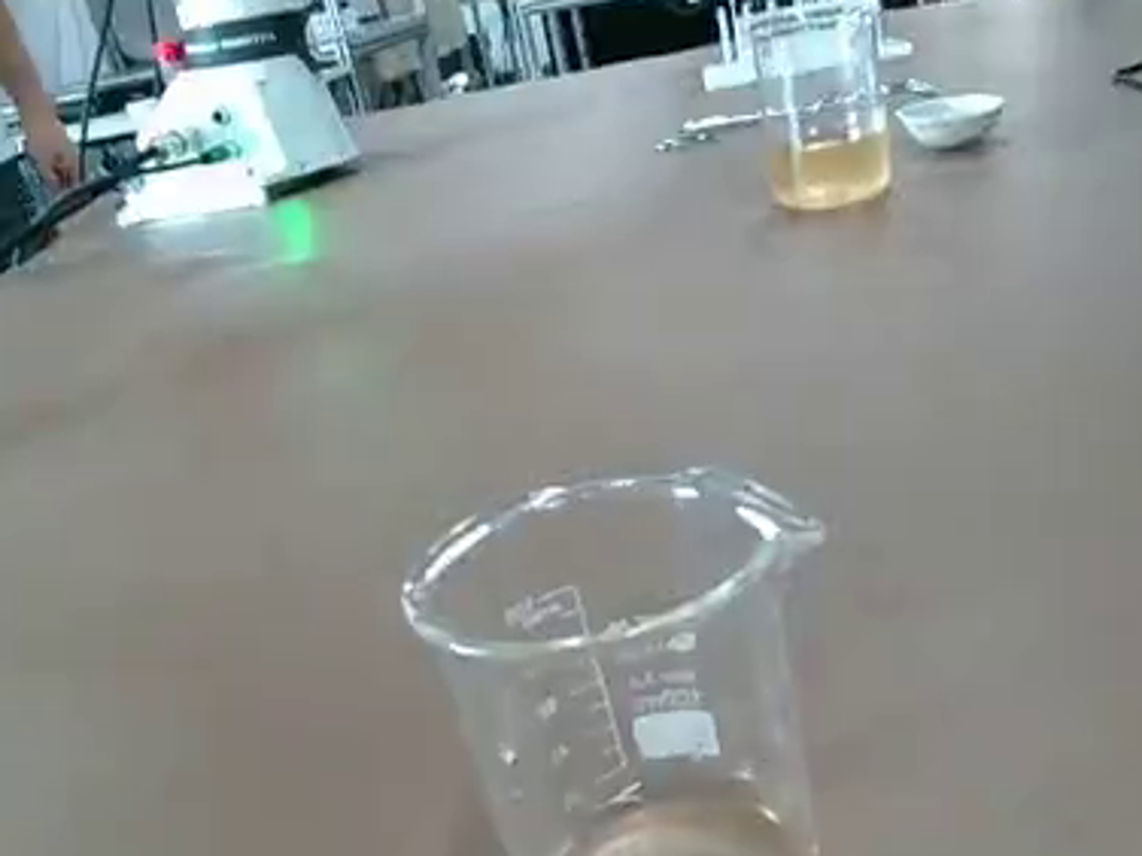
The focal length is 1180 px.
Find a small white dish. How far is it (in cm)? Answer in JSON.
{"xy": [952, 119], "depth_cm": 73.5}
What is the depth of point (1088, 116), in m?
0.785
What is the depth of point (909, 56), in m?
1.197
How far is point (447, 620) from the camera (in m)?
0.193
